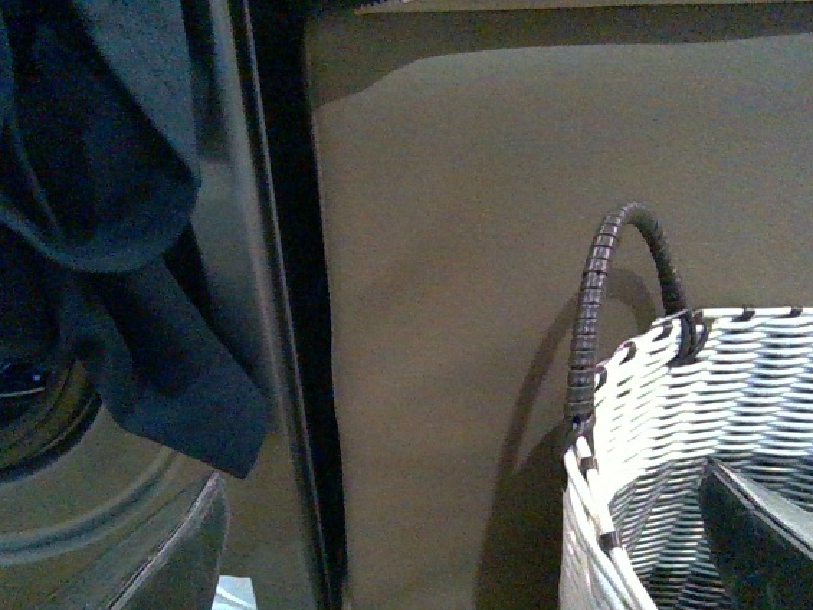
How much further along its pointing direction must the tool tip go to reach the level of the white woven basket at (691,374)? About 22.8cm along the axis.
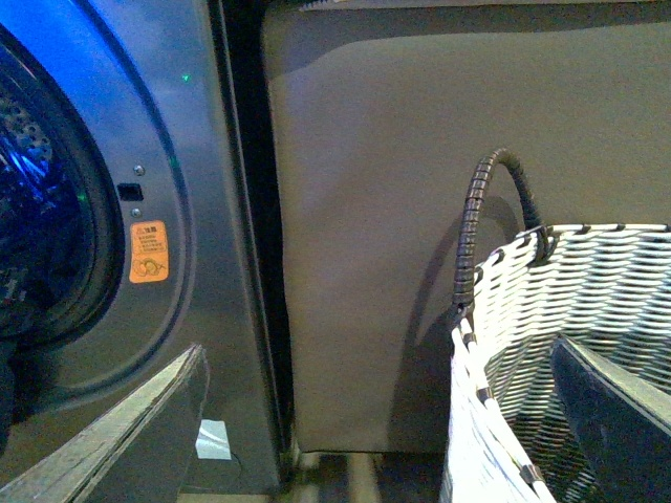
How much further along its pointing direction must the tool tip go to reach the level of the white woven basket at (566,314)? About 24.2cm along the axis.
